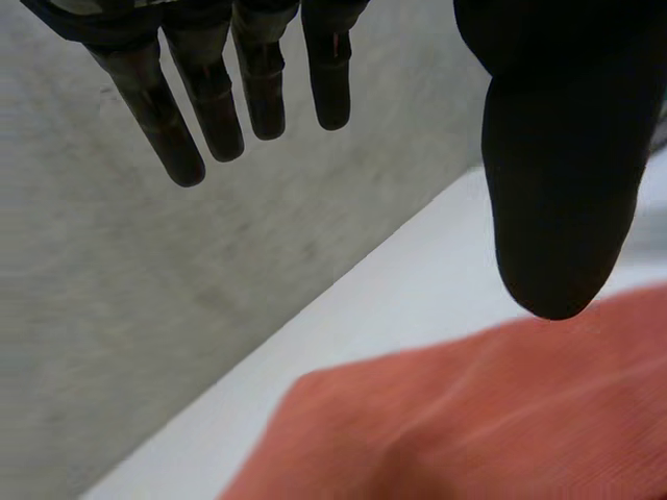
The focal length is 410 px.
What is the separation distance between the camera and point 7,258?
0.49 meters

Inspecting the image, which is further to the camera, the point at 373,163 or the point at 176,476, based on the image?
the point at 373,163

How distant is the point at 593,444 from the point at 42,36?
709 mm

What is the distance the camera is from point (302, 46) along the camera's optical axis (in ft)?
2.38

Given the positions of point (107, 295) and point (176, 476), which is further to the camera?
point (107, 295)

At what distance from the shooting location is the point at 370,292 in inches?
22.87

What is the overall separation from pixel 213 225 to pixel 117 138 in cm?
17.5

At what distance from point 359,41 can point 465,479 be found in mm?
779

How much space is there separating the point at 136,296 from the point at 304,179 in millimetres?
326

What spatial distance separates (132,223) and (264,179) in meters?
0.21

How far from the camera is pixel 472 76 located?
37.73 inches

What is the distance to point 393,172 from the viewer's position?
813mm

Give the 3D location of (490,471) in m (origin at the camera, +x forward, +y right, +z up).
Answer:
(0.229, 0.088, -0.123)

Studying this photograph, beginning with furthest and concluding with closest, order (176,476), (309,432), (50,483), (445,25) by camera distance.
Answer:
(445,25) > (50,483) > (176,476) > (309,432)

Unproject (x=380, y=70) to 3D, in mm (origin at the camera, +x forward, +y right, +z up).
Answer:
(814, 93, 366)

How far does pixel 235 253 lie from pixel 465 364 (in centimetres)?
41.4

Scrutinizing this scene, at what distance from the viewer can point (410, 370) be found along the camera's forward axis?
358 millimetres

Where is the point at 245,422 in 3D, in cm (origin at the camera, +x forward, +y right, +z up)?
(44.1, -9.6, -18.3)

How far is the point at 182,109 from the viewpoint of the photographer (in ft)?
1.99

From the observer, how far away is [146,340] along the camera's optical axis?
0.56 m

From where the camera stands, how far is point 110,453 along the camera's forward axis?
0.53 m

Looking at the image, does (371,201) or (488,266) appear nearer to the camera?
(488,266)

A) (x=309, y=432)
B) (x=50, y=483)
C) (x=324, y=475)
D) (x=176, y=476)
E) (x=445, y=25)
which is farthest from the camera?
(x=445, y=25)
